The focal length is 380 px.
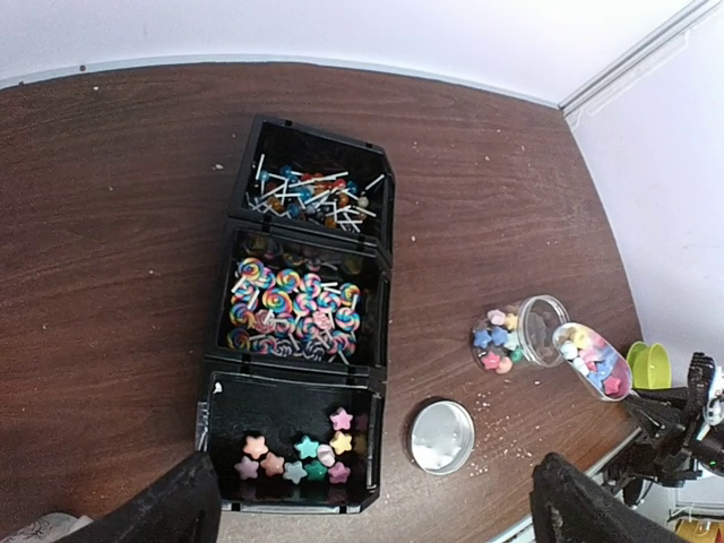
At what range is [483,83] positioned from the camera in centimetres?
65.0

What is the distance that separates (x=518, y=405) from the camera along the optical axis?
0.48 metres

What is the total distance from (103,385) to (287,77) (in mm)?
445

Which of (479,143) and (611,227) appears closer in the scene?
(479,143)

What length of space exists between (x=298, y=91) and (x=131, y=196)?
26.1 centimetres

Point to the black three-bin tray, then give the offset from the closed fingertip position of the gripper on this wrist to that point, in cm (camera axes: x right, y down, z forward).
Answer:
[294,369], offset (-6.3, 1.7, 20.6)

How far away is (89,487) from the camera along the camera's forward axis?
0.850 ft

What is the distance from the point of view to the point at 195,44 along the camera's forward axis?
413 mm

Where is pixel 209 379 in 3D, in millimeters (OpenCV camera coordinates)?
(-125, 75, 271)

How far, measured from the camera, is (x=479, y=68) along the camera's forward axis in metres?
0.61

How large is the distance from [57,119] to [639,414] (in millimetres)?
779

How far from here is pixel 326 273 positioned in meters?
0.40

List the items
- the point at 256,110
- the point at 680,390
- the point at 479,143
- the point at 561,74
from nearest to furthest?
the point at 680,390 < the point at 256,110 < the point at 479,143 < the point at 561,74

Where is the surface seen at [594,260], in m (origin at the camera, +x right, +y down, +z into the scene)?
(0.424, -0.042, 0.638)

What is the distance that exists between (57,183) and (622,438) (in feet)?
3.09

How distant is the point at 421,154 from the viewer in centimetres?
52.4

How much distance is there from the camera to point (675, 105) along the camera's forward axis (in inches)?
21.77

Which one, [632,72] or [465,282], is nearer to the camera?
[465,282]
